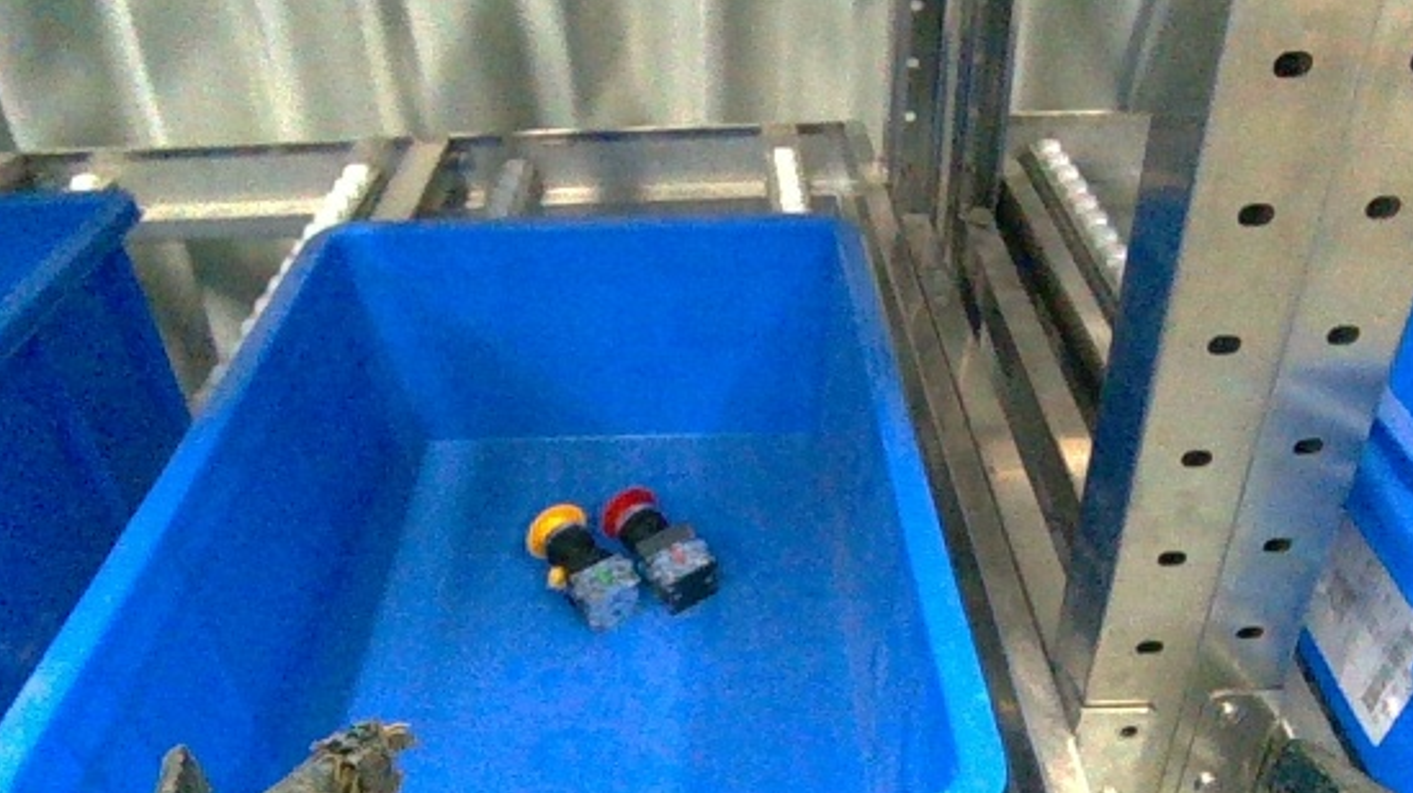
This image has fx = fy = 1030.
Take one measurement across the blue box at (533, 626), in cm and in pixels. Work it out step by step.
Physical span ≈ 32.7 cm
Opposite edges: (61, 636), (964, 617)
Apparent span = sqrt((964 - 61)^2 + (636 - 617)^2) = 903 px
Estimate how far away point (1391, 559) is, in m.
0.417
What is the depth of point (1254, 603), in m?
0.436
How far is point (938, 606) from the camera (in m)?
0.368
